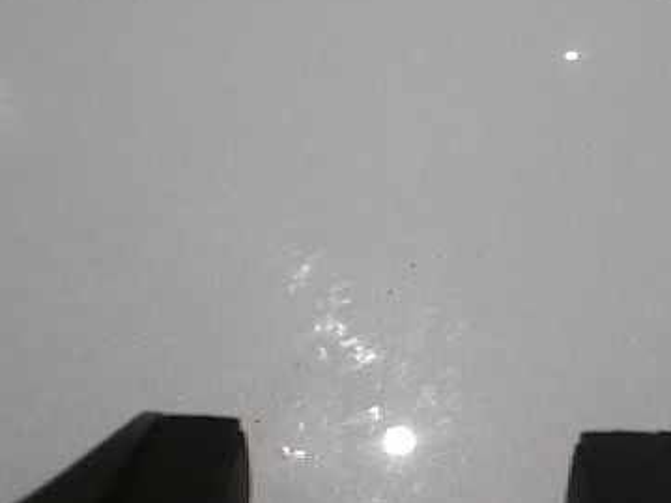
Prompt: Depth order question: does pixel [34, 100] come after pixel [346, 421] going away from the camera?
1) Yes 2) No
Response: 1) Yes

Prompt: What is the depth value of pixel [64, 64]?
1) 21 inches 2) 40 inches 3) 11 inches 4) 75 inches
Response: 1) 21 inches

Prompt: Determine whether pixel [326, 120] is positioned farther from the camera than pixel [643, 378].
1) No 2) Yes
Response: 2) Yes

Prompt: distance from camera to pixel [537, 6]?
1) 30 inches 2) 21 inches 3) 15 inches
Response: 2) 21 inches

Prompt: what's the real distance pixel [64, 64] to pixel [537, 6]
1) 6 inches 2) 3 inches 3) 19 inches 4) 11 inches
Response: 4) 11 inches

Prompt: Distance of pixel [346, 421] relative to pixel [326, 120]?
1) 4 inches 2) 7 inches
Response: 2) 7 inches

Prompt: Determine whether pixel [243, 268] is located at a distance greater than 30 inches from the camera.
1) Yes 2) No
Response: 2) No

